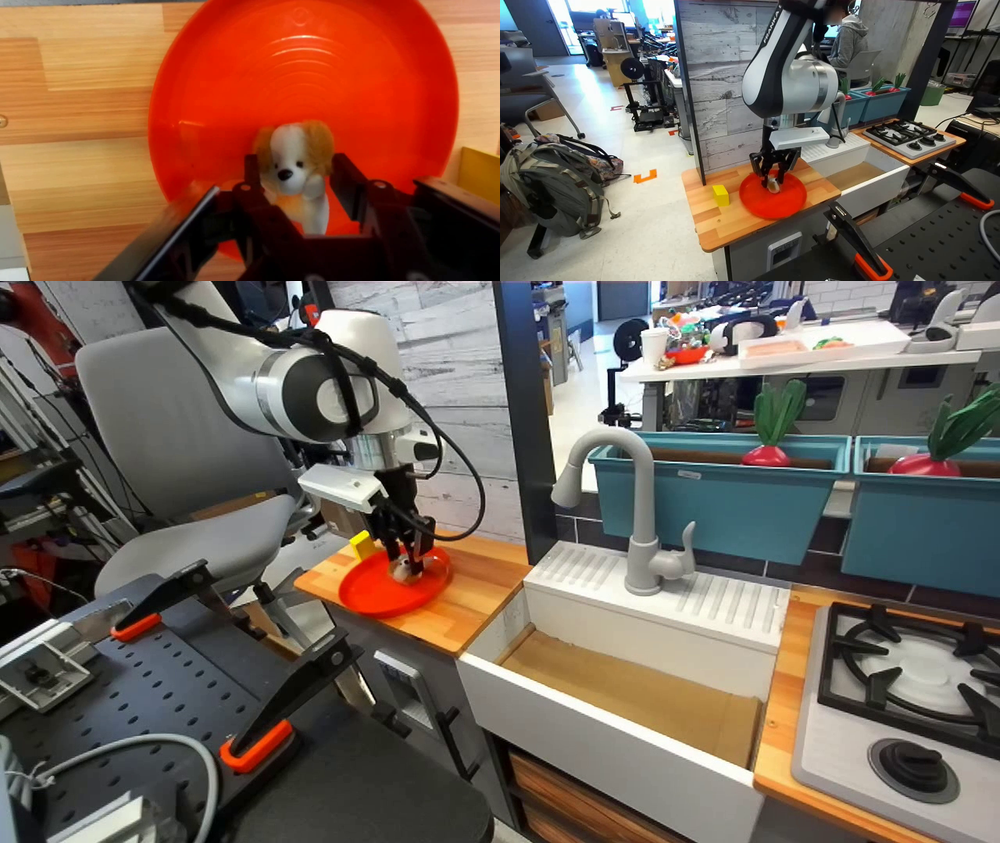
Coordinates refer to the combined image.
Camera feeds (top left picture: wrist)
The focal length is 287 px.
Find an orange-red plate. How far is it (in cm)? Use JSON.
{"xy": [304, 94], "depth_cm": 18.2}
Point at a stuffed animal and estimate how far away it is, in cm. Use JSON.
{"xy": [290, 155], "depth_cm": 16.5}
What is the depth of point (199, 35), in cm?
16.1
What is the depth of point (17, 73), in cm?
16.6
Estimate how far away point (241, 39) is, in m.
0.169
